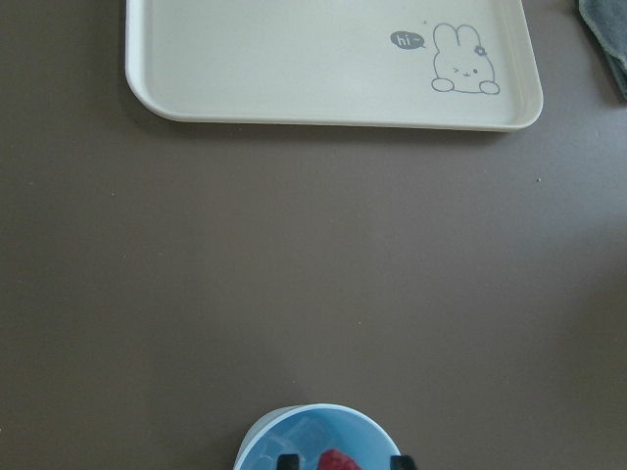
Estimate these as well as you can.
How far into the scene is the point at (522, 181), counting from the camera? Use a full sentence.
The point at (522, 181) is at a depth of 34.8 cm.
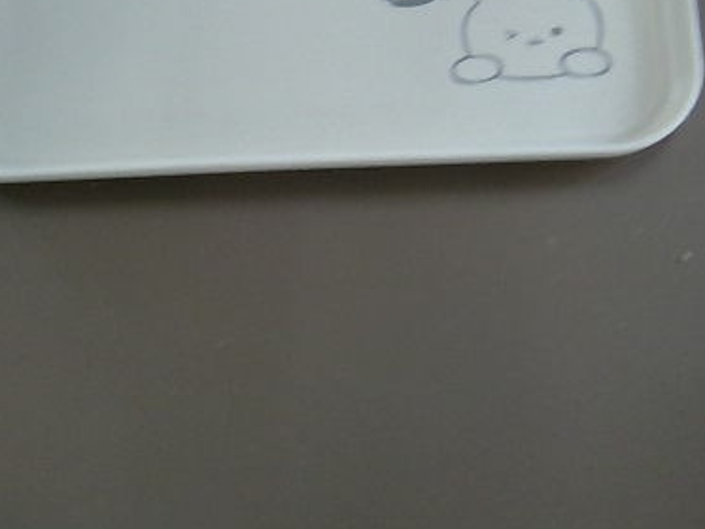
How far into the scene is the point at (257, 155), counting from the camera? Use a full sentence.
The point at (257, 155) is at a depth of 34.7 cm.
